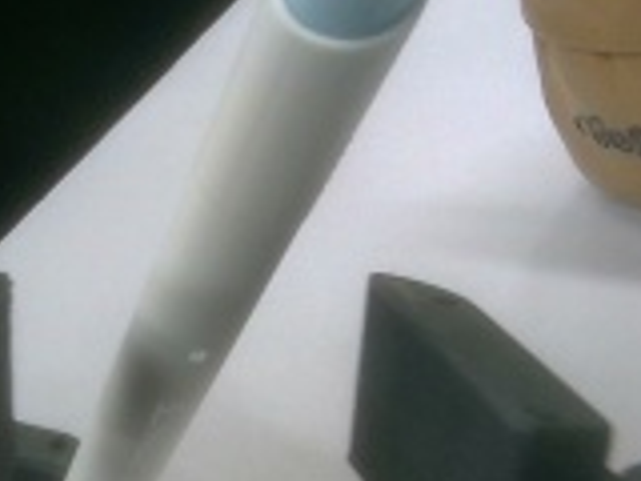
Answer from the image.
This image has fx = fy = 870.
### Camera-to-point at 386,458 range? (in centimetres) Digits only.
9.9

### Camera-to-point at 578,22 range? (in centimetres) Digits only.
22.0

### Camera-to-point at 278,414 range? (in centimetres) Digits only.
27.3

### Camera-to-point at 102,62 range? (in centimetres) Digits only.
120.5

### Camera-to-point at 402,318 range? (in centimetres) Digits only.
9.5

